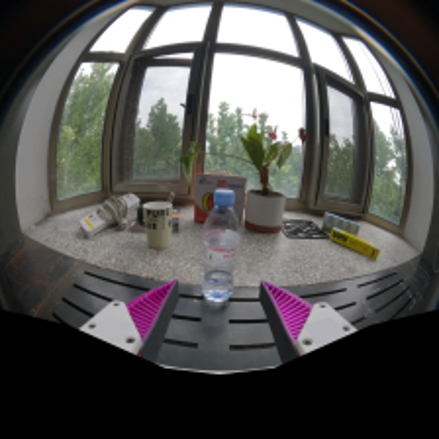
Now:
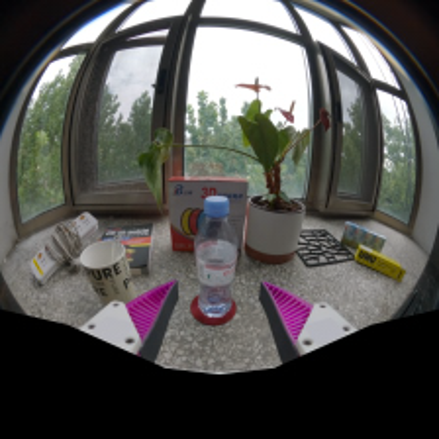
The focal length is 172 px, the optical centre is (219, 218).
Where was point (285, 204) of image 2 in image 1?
[271, 192]
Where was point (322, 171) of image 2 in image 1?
[312, 176]
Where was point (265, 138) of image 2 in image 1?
[256, 150]
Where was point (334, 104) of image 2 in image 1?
[323, 121]
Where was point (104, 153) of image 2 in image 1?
[142, 154]
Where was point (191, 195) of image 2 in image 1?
[210, 184]
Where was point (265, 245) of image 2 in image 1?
[256, 219]
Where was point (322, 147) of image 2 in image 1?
[312, 157]
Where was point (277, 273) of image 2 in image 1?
[264, 237]
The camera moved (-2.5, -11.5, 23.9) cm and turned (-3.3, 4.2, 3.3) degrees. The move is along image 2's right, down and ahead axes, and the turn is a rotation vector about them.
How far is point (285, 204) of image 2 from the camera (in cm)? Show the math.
Match in image 1: (271, 192)
Lens distortion: small
Without the rotation = (271, 192) rotated by (3.3, -4.2, -3.3) degrees = (256, 180)
Parallax in x = 256 - 285 = -29 px
Pixels from centre = 256 - 219 = 37 px
Depth = (focal length * move right - pixels from centre * move ahead) / parallax = (172 * (-2.5) - 37 * 23.9) / (-29) = (-430 - 884.3) / (-29) = -1314.3 / (-29) = 45.3 cm
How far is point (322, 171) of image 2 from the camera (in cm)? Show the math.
Match in image 1: (312, 176)
Lens distortion: too large to triangulate
Estimated depth ~ 74.0 cm
